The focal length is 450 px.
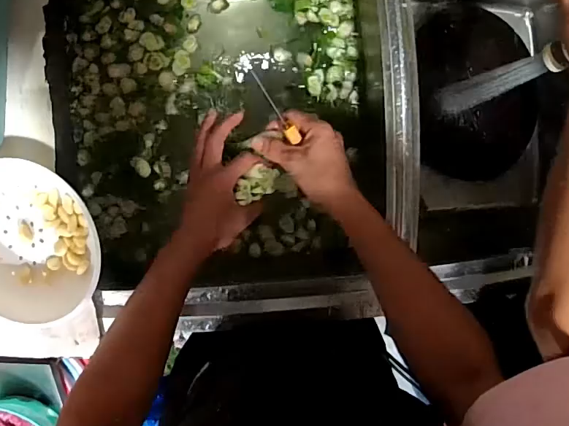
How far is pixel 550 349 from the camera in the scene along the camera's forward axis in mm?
401

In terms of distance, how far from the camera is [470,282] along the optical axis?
66.9 cm

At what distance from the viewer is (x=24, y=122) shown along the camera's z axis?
1.623ft

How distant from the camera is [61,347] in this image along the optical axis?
0.575m

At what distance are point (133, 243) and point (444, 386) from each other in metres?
0.517

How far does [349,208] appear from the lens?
0.482 meters

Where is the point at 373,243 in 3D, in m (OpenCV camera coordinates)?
(0.094, 0.032, 0.467)

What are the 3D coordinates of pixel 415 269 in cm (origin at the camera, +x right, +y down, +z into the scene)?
(13.6, 5.8, 44.7)

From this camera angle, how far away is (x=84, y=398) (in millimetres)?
356

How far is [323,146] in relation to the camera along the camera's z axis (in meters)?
0.495

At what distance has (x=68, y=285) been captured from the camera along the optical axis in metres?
0.545

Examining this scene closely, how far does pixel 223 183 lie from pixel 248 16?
1.298 ft

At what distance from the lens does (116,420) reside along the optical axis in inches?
14.28

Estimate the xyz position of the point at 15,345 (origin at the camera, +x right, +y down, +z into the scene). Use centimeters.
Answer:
(-39.2, 20.8, 56.5)
